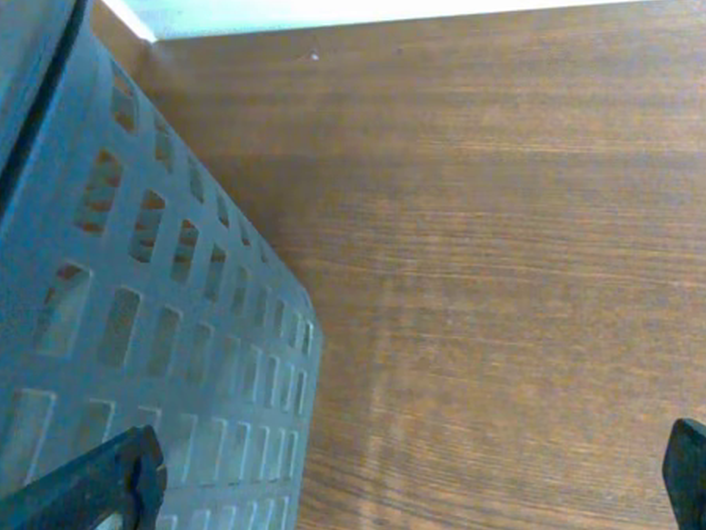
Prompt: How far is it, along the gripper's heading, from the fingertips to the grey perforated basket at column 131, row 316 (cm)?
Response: Approx. 7.0cm.

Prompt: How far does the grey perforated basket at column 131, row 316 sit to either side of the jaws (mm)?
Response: Left: 93mm.

